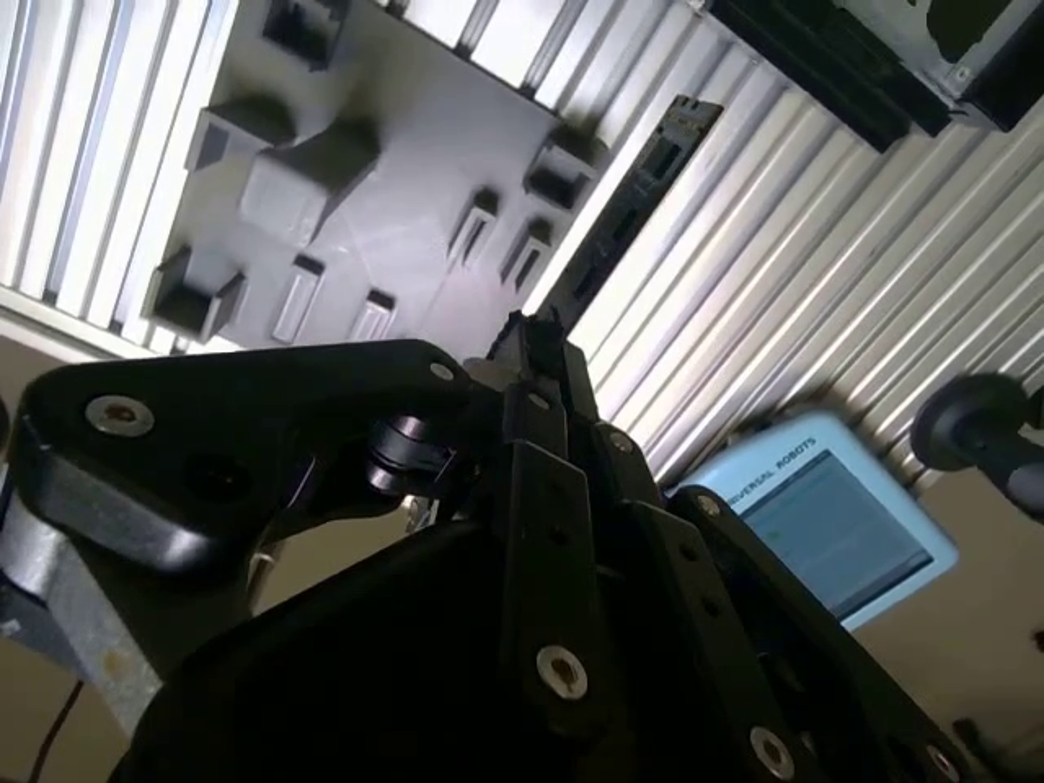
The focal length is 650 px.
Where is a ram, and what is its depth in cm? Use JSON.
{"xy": [638, 198], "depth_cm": 15.6}
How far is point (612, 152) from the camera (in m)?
0.369
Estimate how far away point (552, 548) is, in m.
0.079
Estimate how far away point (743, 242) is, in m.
0.398
